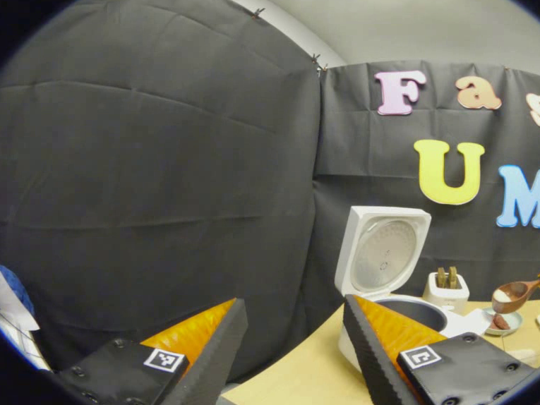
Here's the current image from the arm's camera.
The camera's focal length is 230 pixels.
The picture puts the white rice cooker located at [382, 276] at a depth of 53.8 cm.
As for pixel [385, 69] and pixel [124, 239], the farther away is pixel [385, 69].
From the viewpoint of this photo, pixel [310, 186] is 125.7 cm away.
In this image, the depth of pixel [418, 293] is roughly 86.3 cm.
